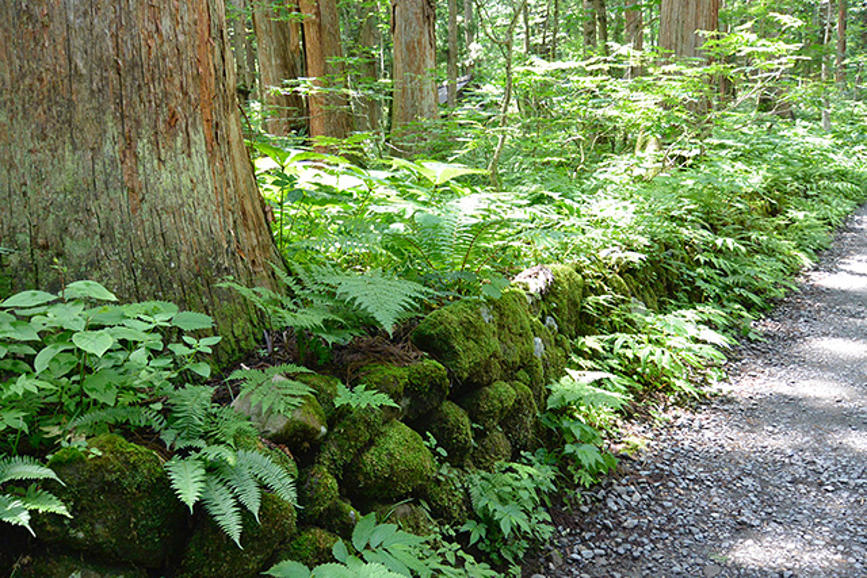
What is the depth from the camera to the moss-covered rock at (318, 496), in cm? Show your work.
Opposite edges: (315, 463), (315, 521)
Physical size parallel to the image plane ≈ 23.0 cm
Size in the image = 521 - 463 = 58 px
Focal length ≈ 560 px
Distance from the camera = focal length * physical size / size in the image = 560 * 23.0 / 58 = 222.1 cm
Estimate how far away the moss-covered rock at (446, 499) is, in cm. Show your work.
Opposite edges: (448, 465), (448, 524)
Physical size parallel to the image plane ≈ 30.4 cm
Size in the image = 524 - 465 = 59 px
Distance from the camera = focal length * physical size / size in the image = 560 * 30.4 / 59 = 288.5 cm
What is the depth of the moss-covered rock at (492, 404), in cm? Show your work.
Opposite edges: (468, 414), (516, 393)
Physical size parallel to the image plane ≈ 32.3 cm
Size in the image = sqrt((516 - 468)^2 + (414 - 393)^2) = 52 px
Distance from the camera = focal length * physical size / size in the image = 560 * 32.3 / 52 = 347.8 cm
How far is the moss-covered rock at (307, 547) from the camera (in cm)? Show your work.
Opposite edges: (275, 558), (333, 558)
Physical size parallel to the image plane ≈ 21.8 cm
Size in the image = 333 - 275 = 58 px
Distance from the camera = focal length * physical size / size in the image = 560 * 21.8 / 58 = 210.5 cm
